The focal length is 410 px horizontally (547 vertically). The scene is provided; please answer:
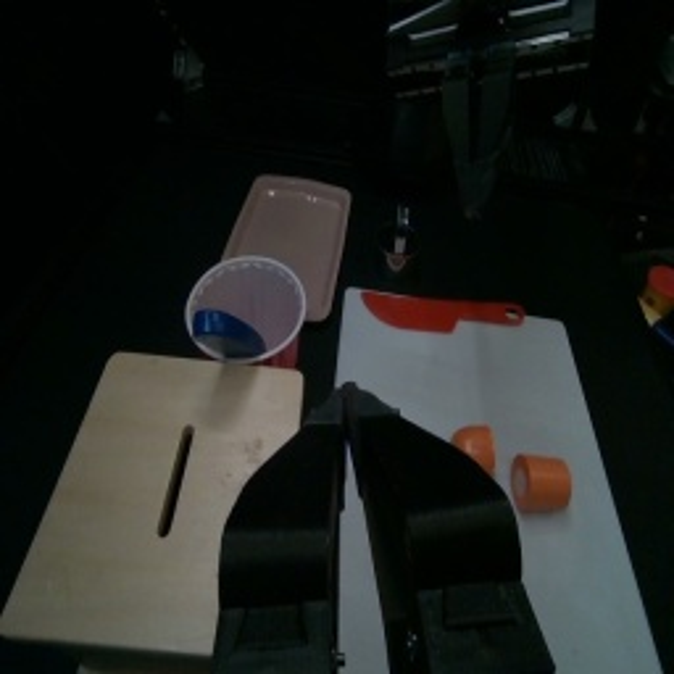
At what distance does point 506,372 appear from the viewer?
0.465 meters

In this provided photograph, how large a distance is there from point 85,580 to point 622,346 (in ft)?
1.878

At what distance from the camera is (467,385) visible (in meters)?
0.452

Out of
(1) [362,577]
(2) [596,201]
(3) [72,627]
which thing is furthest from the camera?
(2) [596,201]

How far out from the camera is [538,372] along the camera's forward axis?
468 mm

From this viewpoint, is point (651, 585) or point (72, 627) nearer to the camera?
point (72, 627)

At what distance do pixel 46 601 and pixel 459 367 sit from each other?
15.47 inches

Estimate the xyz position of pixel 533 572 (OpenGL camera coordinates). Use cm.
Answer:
(16.7, -15.0, -35.1)

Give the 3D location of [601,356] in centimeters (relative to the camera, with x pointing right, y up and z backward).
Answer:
(31.7, -1.5, -49.3)

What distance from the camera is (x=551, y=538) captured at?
1.204ft

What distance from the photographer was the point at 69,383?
0.442 meters

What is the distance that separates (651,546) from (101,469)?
0.463m

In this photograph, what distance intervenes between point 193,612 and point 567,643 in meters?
0.287

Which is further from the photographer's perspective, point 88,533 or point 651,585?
point 651,585

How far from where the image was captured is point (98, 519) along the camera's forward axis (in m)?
0.247

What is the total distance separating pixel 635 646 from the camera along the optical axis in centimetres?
32.6

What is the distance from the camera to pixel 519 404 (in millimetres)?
444

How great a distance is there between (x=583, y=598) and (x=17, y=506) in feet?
1.639

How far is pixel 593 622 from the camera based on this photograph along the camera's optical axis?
13.09 inches

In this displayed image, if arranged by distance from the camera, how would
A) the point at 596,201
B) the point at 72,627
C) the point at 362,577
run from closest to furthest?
the point at 72,627, the point at 362,577, the point at 596,201

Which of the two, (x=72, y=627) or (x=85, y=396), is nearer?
(x=72, y=627)

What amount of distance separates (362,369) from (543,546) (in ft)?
0.702

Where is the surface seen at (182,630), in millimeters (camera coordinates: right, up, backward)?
(-84, -118, -221)
